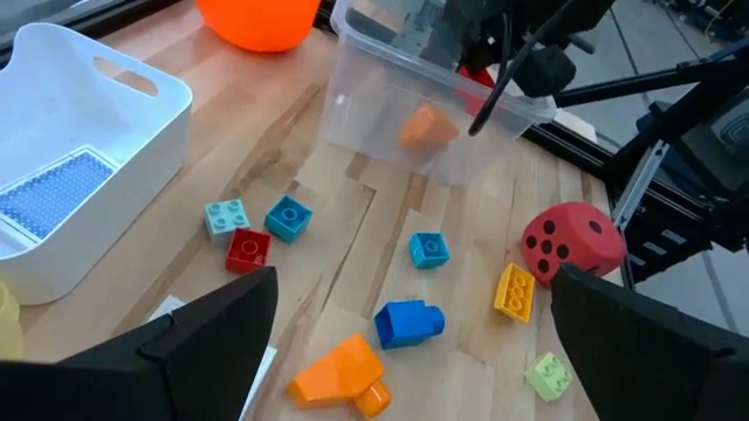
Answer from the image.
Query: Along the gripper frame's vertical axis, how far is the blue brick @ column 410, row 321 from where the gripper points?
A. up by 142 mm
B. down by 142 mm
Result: B. down by 142 mm
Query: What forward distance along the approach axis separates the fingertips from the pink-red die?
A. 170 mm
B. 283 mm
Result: B. 283 mm
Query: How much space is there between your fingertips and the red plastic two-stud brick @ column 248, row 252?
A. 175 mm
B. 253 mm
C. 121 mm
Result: B. 253 mm
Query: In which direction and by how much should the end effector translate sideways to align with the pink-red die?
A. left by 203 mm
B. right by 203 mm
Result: B. right by 203 mm
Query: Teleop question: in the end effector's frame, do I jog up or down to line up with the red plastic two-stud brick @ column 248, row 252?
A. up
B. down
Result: B. down
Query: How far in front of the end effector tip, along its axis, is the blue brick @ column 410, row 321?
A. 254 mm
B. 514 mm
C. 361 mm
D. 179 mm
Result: D. 179 mm
